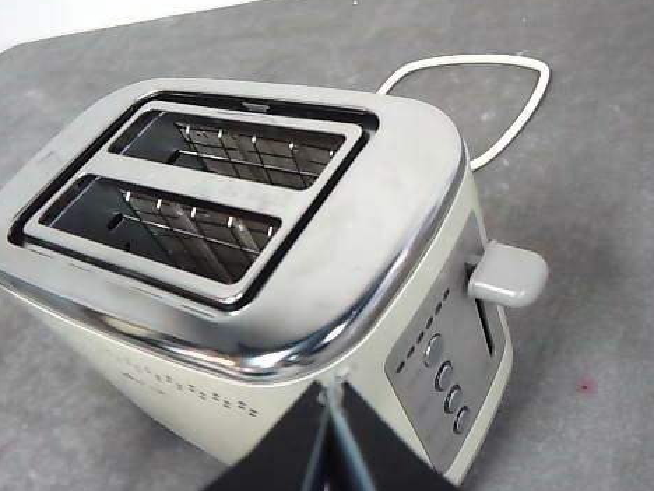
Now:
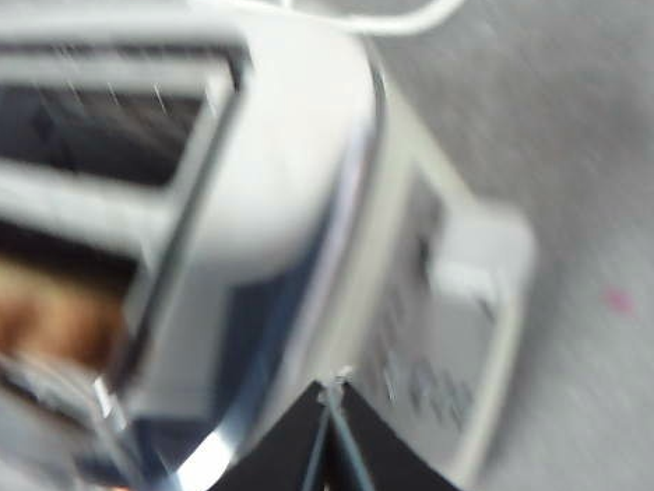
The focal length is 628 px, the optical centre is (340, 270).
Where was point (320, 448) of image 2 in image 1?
on the gripper
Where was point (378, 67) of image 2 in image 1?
[462, 142]
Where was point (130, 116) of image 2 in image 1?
[261, 157]
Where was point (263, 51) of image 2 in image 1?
[387, 119]
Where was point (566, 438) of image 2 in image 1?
[534, 487]
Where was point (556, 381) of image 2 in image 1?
[531, 442]
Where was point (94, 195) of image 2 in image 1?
[244, 186]
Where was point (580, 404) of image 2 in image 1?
[548, 462]
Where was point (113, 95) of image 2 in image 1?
[258, 138]
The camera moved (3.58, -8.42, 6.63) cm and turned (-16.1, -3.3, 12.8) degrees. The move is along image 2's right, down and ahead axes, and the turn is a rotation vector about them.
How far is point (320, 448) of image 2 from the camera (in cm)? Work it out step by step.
Same point in image 1: it moves with the camera, so can't triangulate
Estimated depth ~ 10.3 cm
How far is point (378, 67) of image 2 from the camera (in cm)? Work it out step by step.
Same point in image 1: (462, 142)
Lens distortion: small
With the camera's turn undone = (462, 142) rotated by (16.1, 3.3, -12.8) degrees = (459, -93)
Parallax in y = -93 - 67 = -160 px
Pixels from centre = -93 - 270 = -363 px
Depth = (focal length * move down - pixels from centre * move ahead) / parallax = (628 * (-8.42) - (-363) * 6.63) / (-160) = (-5287.76 - (-2406.69)) / (-160) = -2881.07 / (-160) = 18.0 cm
